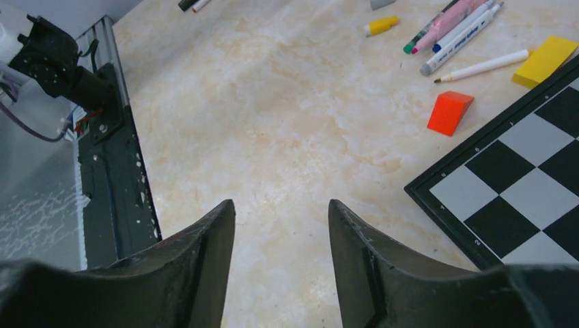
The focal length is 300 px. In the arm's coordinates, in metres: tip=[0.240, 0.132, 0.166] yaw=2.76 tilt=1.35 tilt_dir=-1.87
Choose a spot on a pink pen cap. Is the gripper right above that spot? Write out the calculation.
Pink pen cap: pixel (455, 15)
Where the gripper would land: (343, 256)
Gap right in the picture ~ 0.147 m
Gap up in the picture ~ 0.235 m
Picture right, in the arm's axes = (cos(yaw), sin(yaw)) = (cos(2.76), sin(2.76)) = (-0.928, 0.372)
Picture up, in the arm's axes = (-sin(yaw), cos(yaw)) = (-0.372, -0.928)
Move = gap right * picture right + gap up * picture up = 0.147 * (-0.928, 0.372) + 0.235 * (-0.372, -0.928) = (-0.224, -0.163) m
Target = tip + move = (0.240, 0.132) + (-0.224, -0.163) = (0.016, -0.031) m
Distance to move = sqrt((-0.224)**2 + (-0.163)**2) = 0.277 m
Lined up (within 0.02 m)? 0.277 >= 0.02, so no
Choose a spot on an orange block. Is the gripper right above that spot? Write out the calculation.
Orange block: pixel (453, 102)
Where the gripper would land: (343, 256)
Gap right in the picture ~ 0.119 m
Gap up in the picture ~ 0.127 m
Picture right, in the arm's axes = (cos(yaw), sin(yaw)) = (cos(2.76), sin(2.76)) = (-0.928, 0.372)
Picture up, in the arm's axes = (-sin(yaw), cos(yaw)) = (-0.372, -0.928)
Move = gap right * picture right + gap up * picture up = 0.119 * (-0.928, 0.372) + 0.127 * (-0.372, -0.928) = (-0.158, -0.074) m
Target = tip + move = (0.240, 0.132) + (-0.158, -0.074) = (0.082, 0.058) m
Distance to move = sqrt((-0.158)**2 + (-0.074)**2) = 0.174 m
Lined up (within 0.02 m)? 0.174 >= 0.02, so no
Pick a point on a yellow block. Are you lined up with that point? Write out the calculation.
Yellow block: pixel (547, 58)
Where the gripper would land: (343, 256)
Gap right in the picture ~ 0.207 m
Gap up in the picture ~ 0.158 m
Picture right, in the arm's axes = (cos(yaw), sin(yaw)) = (cos(2.76), sin(2.76)) = (-0.928, 0.372)
Picture up, in the arm's axes = (-sin(yaw), cos(yaw)) = (-0.372, -0.928)
Move = gap right * picture right + gap up * picture up = 0.207 * (-0.928, 0.372) + 0.158 * (-0.372, -0.928) = (-0.251, -0.070) m
Target = tip + move = (0.240, 0.132) + (-0.251, -0.070) = (-0.011, 0.062) m
Distance to move = sqrt((-0.251)**2 + (-0.070)**2) = 0.261 m
Lined up (within 0.02 m)? 0.261 >= 0.02, so no
